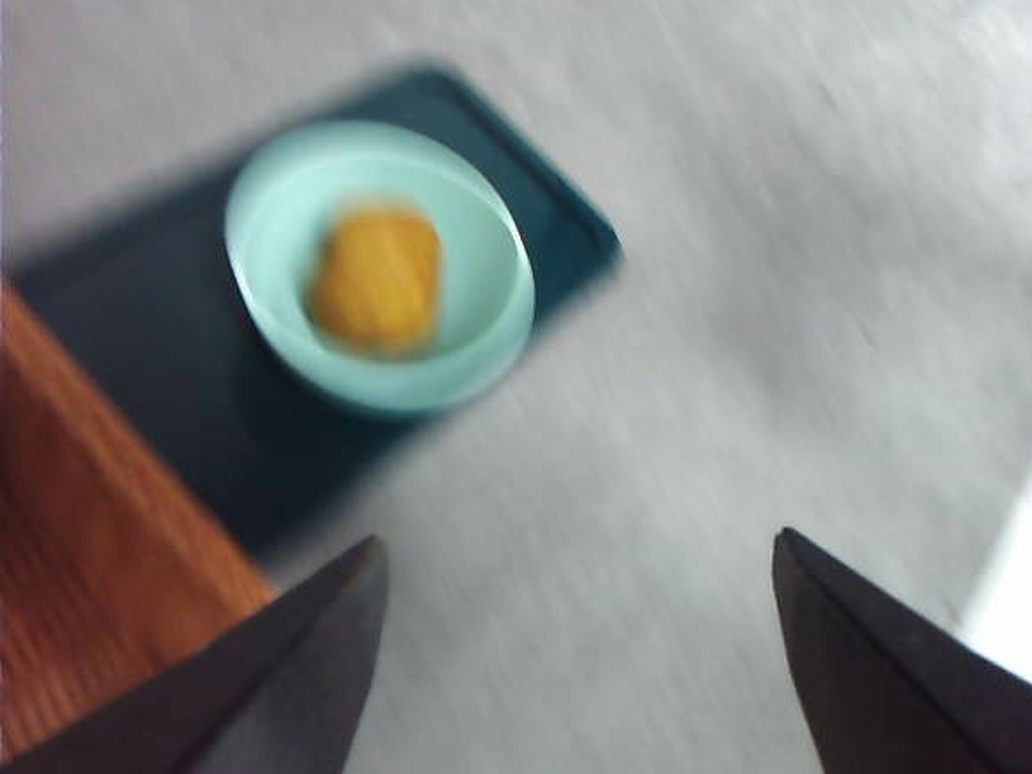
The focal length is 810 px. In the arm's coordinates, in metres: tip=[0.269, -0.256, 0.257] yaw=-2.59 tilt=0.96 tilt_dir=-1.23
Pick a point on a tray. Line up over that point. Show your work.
Tray: pixel (555, 220)
Going straight down, the gripper lands at: (416, 757)
Error right in the image ≈ 0.045 m
Error up in the image ≈ 0.272 m
Image right, in the arm's axes = (cos(yaw), sin(yaw)) = (cos(-2.59), sin(-2.59)) = (-0.852, -0.524)
Image up, in the arm's axes = (-sin(yaw), cos(yaw)) = (0.524, -0.852)
Move = error right × image right + error up × image up = 0.045 × (-0.852, -0.524) + 0.272 × (0.524, -0.852) = (0.104, -0.255) m
Target = tip + move = (0.269, -0.256) + (0.104, -0.255) = (0.373, -0.511) m
Length of the move = √(0.104² + (-0.255)²) = 0.275 m
Lined up to begin with (within 0.02 m)? 0.275 ≥ 0.02, so no
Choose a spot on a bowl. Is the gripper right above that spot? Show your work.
Bowl: pixel (270, 289)
Going straight down, the gripper lands at: (416, 757)
Error right in the image ≈ -0.086 m
Error up in the image ≈ 0.173 m
Image right, in the arm's axes = (cos(yaw), sin(yaw)) = (cos(-2.59), sin(-2.59)) = (-0.852, -0.524)
Image up, in the arm's axes = (-sin(yaw), cos(yaw)) = (0.524, -0.852)
Move = error right × image right + error up × image up = -0.086 × (-0.852, -0.524) + 0.173 × (0.524, -0.852) = (0.164, -0.102) m
Target = tip + move = (0.269, -0.256) + (0.164, -0.102) = (0.433, -0.358) m
Length of the move = √(0.164² + (-0.102)²) = 0.193 m
Lined up (within 0.02 m)? 0.193 ≥ 0.02, so no
